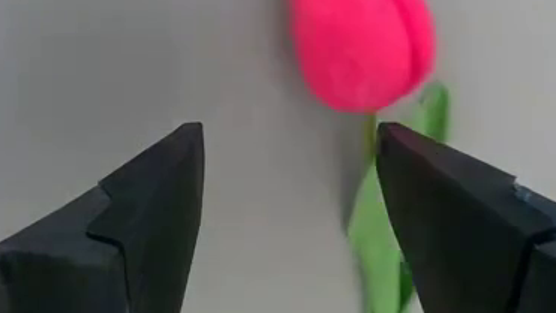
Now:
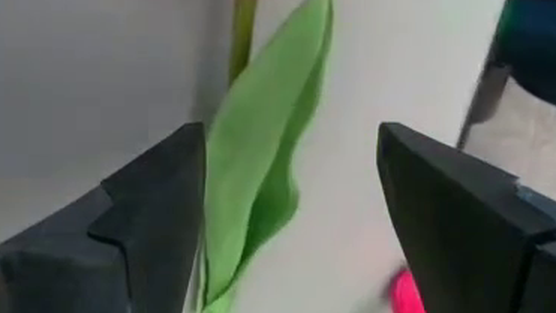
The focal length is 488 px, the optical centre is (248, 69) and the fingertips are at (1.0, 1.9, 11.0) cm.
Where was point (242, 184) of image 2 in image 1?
[386, 249]
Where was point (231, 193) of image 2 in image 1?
[380, 257]
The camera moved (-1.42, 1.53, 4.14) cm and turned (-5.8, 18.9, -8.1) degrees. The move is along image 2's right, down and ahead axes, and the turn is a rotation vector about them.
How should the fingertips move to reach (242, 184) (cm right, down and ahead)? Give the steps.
In image 1: (386, 249)
Lens distortion: small
Corrected for the turn = (386, 249) rotated by (5.8, -18.9, 8.1) degrees = (199, 196)
Disparity in x = 199 - 242 = -43 px
Pixels from centre = 199 - 248 = -49 px
Depth = (focal length * move right - pixels from centre * move ahead) / disparity = (488 * (-1.42) - (-49) * 4.14) / (-43) = (-692.96 - (-202.86)) / (-43) = -490.1 / (-43) = 11.4 cm
Right of the camera = (x - centre x) * depth / focal length = (242 - 248) * 11.4 / 488 = -0.1 cm
Down from the camera = (y - centre y) * depth / focal length = (184 - 69) * 11.4 / 488 = 2.7 cm
Offset = (right, down, depth) - fingertips = (-0.1, 2.7, 11.4) - (1.0, 1.9, 11.0) = (-1.1, 0.8, 0.4) cm
Would closing now pinch that exact spot? yes
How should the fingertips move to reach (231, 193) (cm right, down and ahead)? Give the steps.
In image 1: (380, 257)
Lens distortion: small
Corrected for the turn = (380, 257) rotated by (5.8, -18.9, 8.1) degrees = (192, 203)
Disparity in x = 192 - 231 = -39 px
Pixels from centre = 192 - 248 = -56 px
Depth = (focal length * move right - pixels from centre * move ahead) / disparity = (488 * (-1.42) - (-56) * 4.14) / (-39) = (-692.96 - (-231.84)) / (-39) = -461.12 / (-39) = 11.8 cm
Right of the camera = (x - centre x) * depth / focal length = (231 - 248) * 11.8 / 488 = -0.4 cm
Down from the camera = (y - centre y) * depth / focal length = (193 - 69) * 11.8 / 488 = 3.0 cm
Offset = (right, down, depth) - fingertips = (-0.4, 3.0, 11.8) - (1.0, 1.9, 11.0) = (-1.4, 1.1, 0.8) cm
Would closing now pinch that exact spot? maybe
